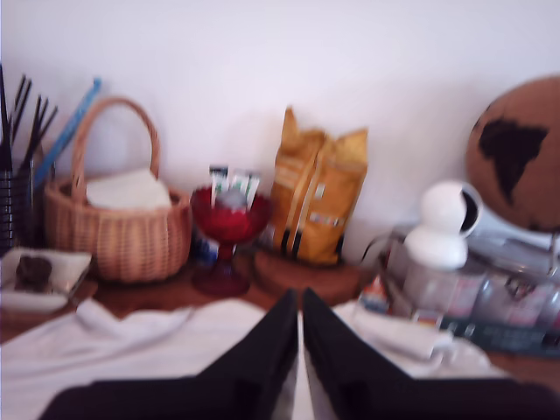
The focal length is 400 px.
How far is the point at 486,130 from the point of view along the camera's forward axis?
26.66 inches

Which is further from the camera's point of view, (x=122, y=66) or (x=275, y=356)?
(x=122, y=66)

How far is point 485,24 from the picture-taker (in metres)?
0.67

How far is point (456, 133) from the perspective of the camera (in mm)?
734

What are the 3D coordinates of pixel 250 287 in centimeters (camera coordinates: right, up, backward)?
(-5.4, -13.1, -66.0)

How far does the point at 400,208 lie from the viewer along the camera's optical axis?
0.78 m

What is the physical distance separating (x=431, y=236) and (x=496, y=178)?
176mm

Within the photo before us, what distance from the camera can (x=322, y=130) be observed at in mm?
644

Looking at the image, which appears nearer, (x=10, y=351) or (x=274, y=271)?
(x=10, y=351)

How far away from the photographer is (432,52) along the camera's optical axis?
2.232 ft

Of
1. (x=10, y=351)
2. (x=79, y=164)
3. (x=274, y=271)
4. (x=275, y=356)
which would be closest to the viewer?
(x=275, y=356)

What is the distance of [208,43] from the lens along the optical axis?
648 mm

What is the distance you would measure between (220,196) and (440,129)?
422mm

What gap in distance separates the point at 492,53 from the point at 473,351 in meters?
0.49

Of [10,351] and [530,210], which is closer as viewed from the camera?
[10,351]

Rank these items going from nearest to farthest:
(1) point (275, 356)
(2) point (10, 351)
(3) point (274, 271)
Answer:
1. (1) point (275, 356)
2. (2) point (10, 351)
3. (3) point (274, 271)

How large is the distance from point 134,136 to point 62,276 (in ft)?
0.96

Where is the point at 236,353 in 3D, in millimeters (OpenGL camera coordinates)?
(-10, -33, -90)

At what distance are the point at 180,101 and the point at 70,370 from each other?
446 millimetres

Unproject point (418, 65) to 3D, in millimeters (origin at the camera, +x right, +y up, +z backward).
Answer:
(234, 248, -686)

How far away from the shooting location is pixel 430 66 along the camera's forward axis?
2.255ft

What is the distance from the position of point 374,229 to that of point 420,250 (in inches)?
7.98

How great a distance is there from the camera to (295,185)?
0.69 metres
